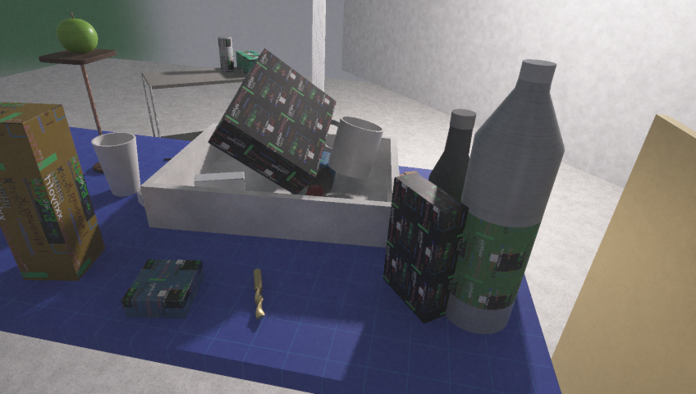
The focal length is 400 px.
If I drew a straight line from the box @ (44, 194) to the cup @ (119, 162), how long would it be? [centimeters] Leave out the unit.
23.6
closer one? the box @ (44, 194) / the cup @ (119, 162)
box
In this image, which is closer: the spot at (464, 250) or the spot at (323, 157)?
spot at (464, 250)
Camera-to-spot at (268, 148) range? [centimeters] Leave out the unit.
59.5
